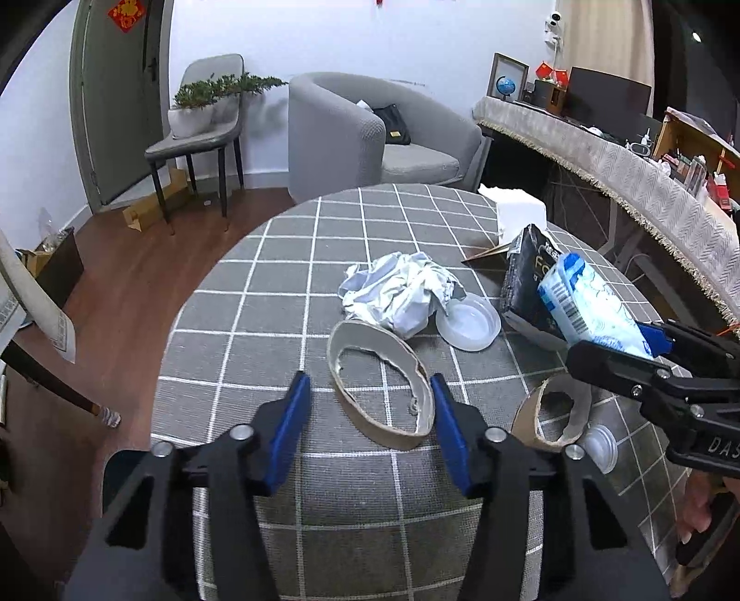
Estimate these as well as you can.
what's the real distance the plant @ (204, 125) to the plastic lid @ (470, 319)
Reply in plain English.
The plant @ (204, 125) and the plastic lid @ (470, 319) are 53.3 inches apart.
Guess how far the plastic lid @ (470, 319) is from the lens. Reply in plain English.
Relative to the camera, the plastic lid @ (470, 319) sits at a depth of 6.7 inches.
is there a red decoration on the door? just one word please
yes
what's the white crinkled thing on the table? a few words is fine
a crumpled ball of paper
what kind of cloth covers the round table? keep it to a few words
grey cloth with white grid lines
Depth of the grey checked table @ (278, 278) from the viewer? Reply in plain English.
The grey checked table @ (278, 278) has a depth from the camera of 7.2 inches.
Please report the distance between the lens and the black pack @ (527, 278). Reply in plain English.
The black pack @ (527, 278) appears at a camera distance of 6.1 inches.
